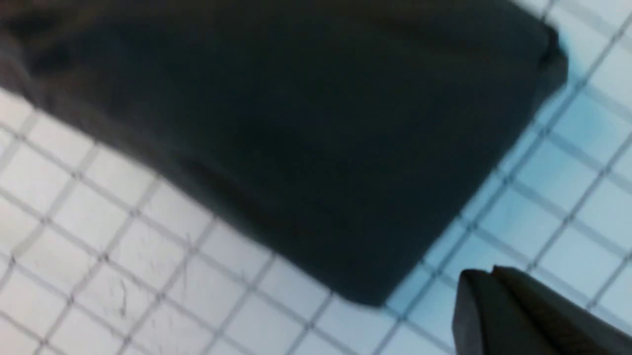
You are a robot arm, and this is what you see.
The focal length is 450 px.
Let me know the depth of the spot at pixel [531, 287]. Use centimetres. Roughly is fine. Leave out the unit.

11

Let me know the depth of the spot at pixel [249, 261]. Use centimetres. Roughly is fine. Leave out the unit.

30

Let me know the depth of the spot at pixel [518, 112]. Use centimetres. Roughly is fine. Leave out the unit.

25

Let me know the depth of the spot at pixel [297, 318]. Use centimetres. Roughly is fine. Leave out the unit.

30

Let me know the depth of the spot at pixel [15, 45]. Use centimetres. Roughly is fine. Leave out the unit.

28

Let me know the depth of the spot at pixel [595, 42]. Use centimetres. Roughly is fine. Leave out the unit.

29

